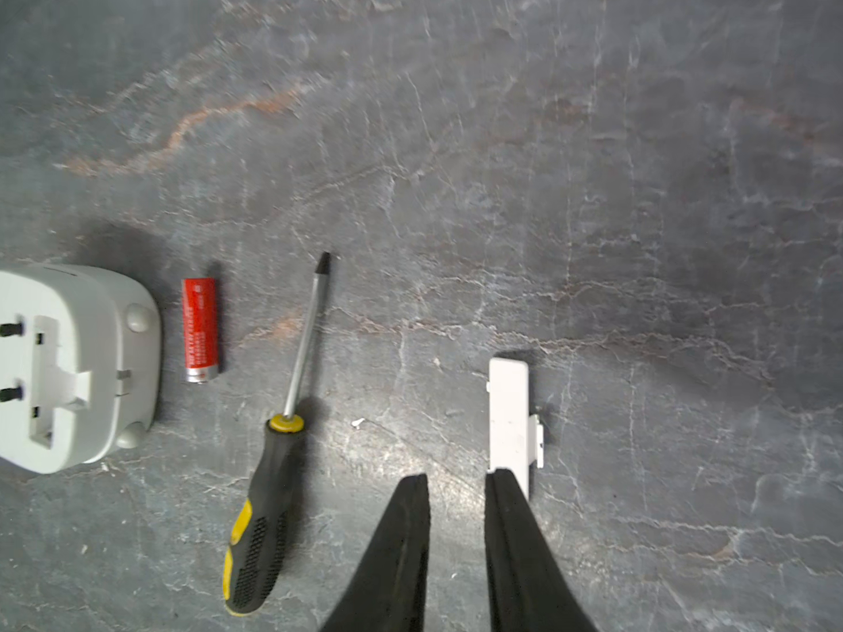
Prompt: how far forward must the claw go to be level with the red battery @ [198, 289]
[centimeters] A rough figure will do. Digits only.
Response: 10

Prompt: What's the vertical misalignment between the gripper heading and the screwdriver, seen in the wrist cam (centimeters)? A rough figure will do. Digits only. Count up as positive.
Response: -8

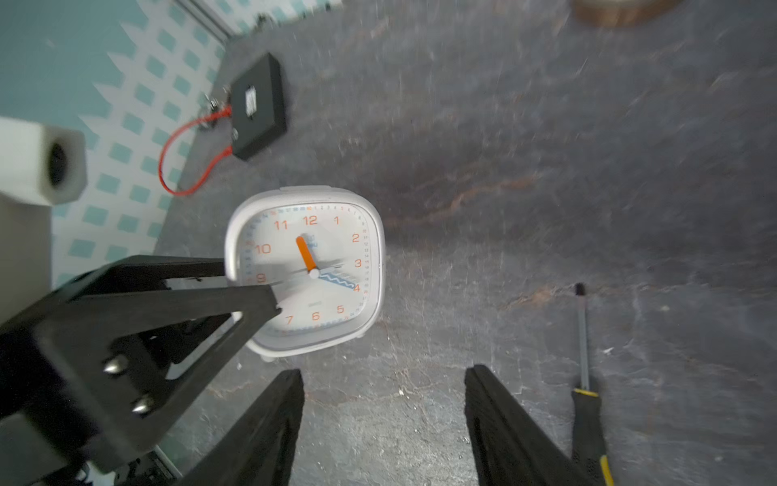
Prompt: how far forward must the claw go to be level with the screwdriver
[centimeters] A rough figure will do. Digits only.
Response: 4

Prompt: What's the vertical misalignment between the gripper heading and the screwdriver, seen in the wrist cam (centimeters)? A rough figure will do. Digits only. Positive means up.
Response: -12

